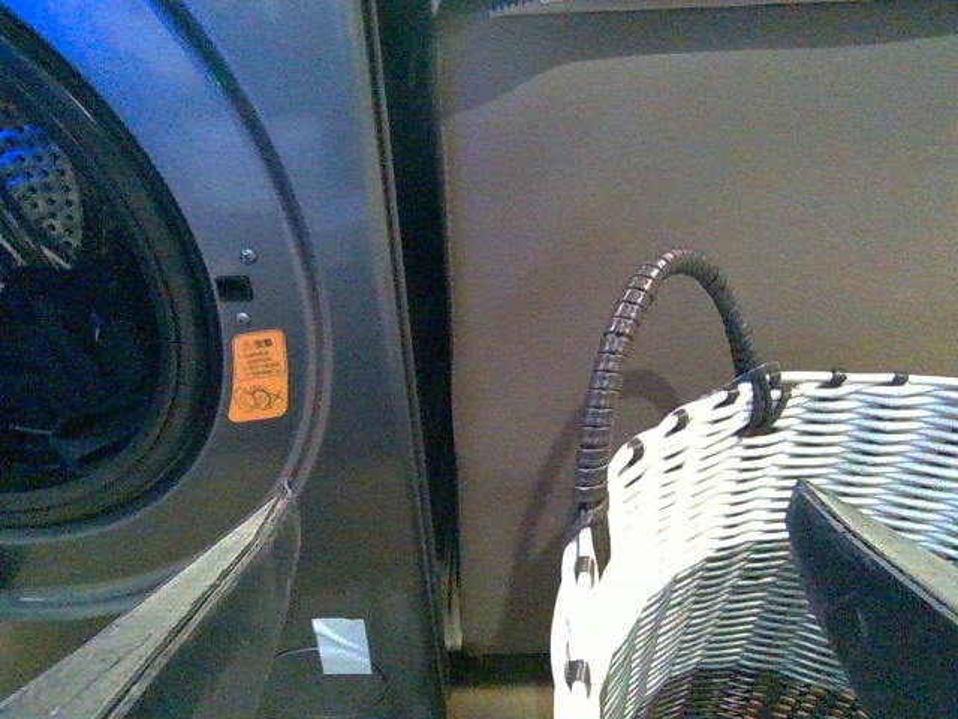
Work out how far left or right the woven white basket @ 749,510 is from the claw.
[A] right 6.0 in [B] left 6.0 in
A
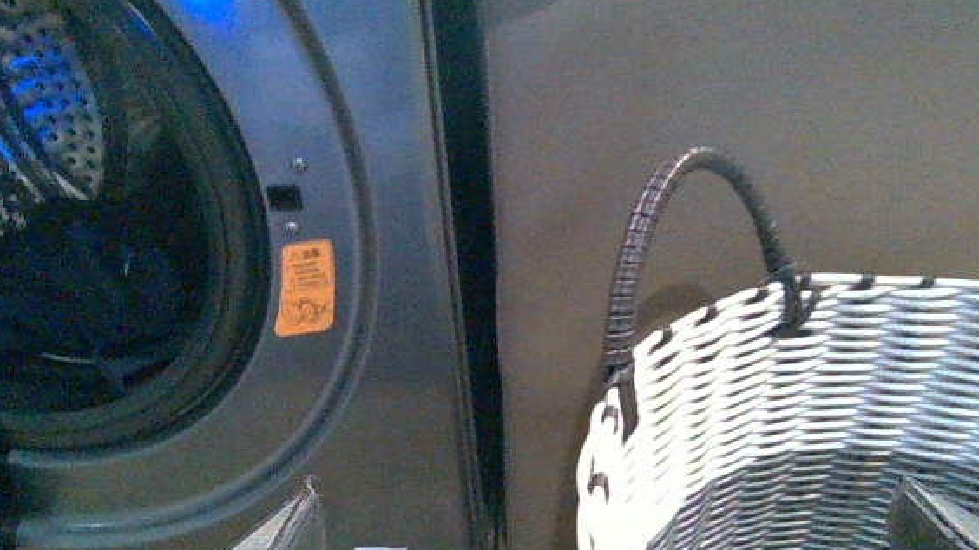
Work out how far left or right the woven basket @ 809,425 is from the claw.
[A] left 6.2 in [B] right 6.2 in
B
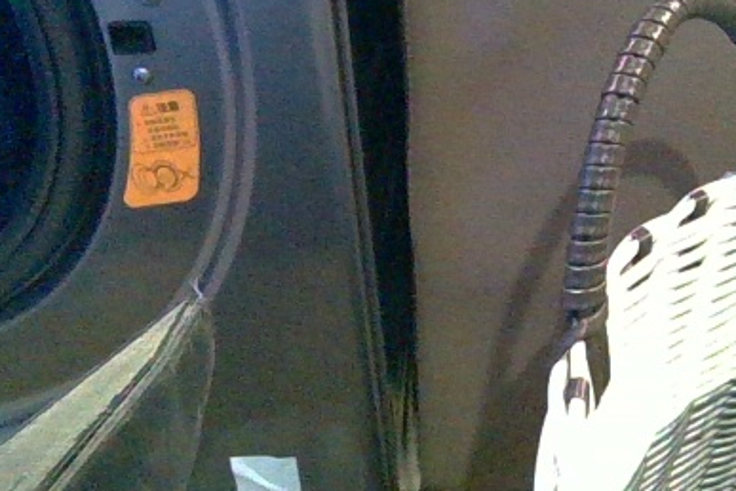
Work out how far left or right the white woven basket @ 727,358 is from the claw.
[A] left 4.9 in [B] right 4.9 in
B
